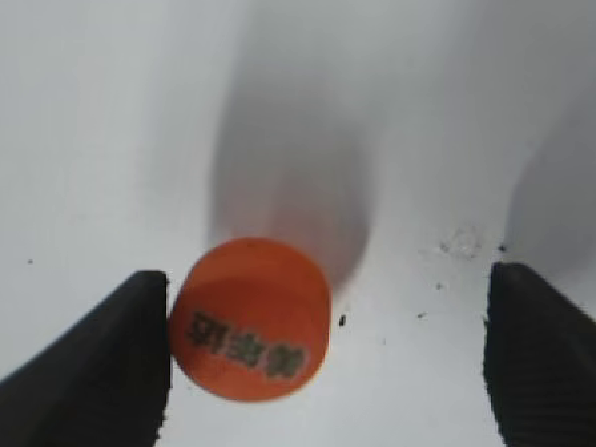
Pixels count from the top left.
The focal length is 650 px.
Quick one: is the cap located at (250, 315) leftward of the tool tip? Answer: Yes.
